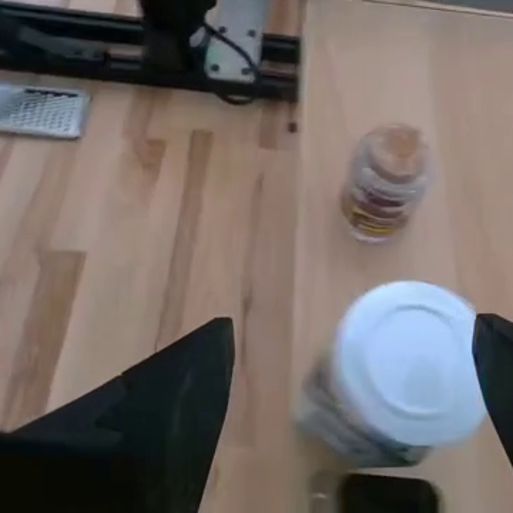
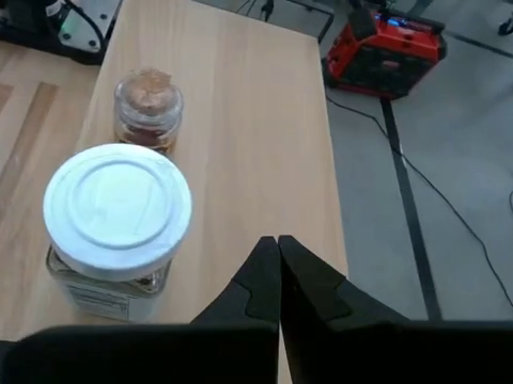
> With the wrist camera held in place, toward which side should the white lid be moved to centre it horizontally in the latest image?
right
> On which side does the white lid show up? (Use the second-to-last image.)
right
